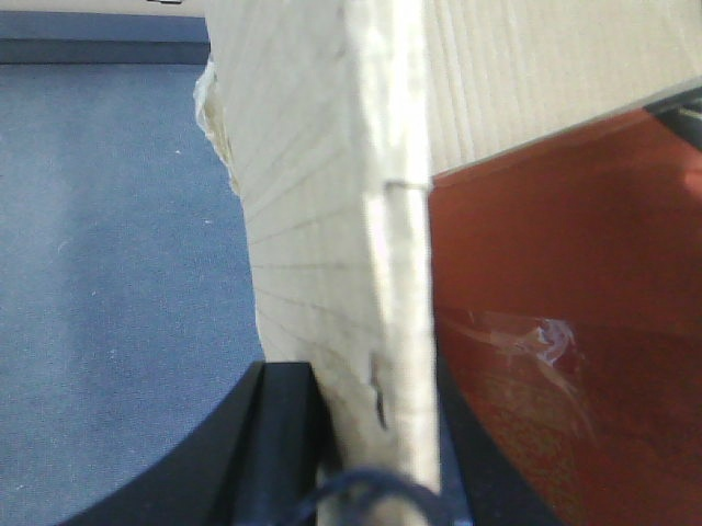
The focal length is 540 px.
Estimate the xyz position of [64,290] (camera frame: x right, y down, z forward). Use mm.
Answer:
(-264, 51, 528)

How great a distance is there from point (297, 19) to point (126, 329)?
48.0 cm

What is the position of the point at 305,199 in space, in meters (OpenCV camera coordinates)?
(-0.006, -0.007, 0.101)

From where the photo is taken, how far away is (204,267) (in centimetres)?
55.2

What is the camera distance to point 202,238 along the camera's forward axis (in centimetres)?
57.6

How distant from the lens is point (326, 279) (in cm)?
9.3

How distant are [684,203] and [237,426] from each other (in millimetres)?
112

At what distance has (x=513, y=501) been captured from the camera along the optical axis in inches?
2.51

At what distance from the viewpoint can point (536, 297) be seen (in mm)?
175

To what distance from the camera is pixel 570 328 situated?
0.166 m

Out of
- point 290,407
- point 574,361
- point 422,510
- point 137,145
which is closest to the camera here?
point 422,510

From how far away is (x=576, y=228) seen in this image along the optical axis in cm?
15.2

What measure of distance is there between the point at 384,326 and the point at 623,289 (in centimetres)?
10.7

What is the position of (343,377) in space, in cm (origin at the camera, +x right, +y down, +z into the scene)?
(0.1, 2.2, 8.5)

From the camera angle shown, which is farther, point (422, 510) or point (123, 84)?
point (123, 84)

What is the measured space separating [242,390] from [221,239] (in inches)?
18.86

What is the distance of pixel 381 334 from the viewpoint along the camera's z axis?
71mm

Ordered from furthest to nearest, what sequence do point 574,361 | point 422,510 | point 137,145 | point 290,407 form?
point 137,145
point 574,361
point 290,407
point 422,510

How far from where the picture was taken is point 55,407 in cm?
44.6

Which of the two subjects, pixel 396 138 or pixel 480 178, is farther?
pixel 480 178

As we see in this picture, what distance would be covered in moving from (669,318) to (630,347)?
17 mm

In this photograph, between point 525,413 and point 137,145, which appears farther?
point 137,145

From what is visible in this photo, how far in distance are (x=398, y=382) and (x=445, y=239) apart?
137 mm
